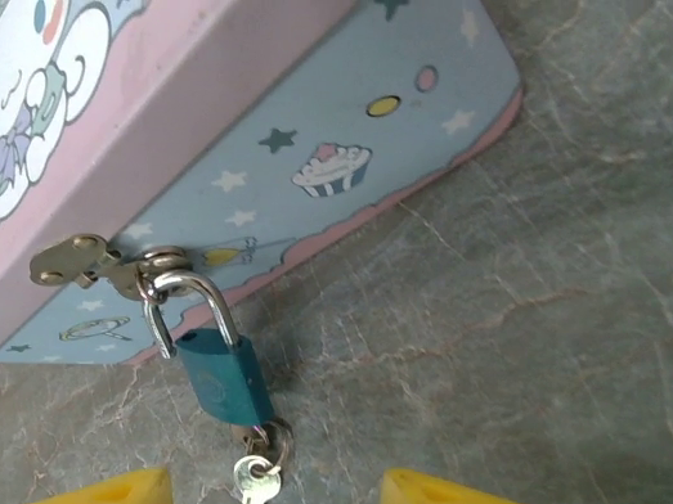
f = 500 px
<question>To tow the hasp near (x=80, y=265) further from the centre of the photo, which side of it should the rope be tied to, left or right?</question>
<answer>Left.</answer>
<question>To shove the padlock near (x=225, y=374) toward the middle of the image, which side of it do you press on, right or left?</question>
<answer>Left.</answer>
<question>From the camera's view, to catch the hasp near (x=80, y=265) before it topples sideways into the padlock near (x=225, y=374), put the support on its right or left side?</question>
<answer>Right.</answer>
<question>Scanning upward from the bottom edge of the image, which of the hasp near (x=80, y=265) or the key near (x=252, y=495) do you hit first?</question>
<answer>The key.</answer>
